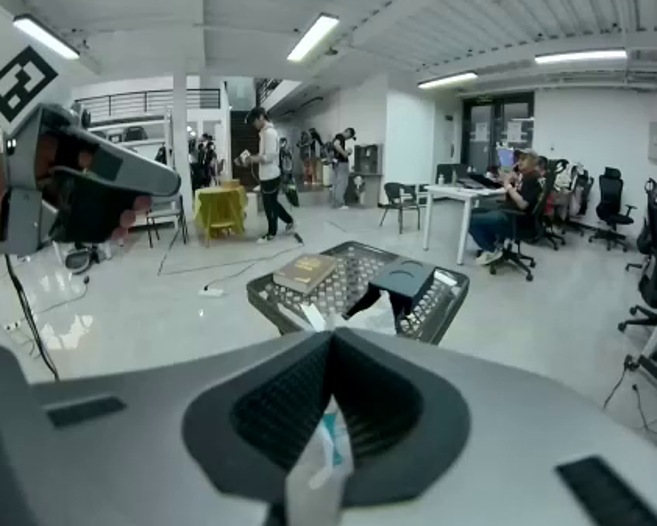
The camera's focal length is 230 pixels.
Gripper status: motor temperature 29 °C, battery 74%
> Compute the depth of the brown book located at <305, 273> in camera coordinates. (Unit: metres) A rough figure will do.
0.8 m
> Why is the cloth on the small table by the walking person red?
The cloth on that small table is yellow, not red.
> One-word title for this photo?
Workspace
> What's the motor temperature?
The motor temperature is 29 °C.
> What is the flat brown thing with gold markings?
A book
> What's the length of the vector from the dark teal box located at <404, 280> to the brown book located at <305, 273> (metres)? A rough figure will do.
0.3 m
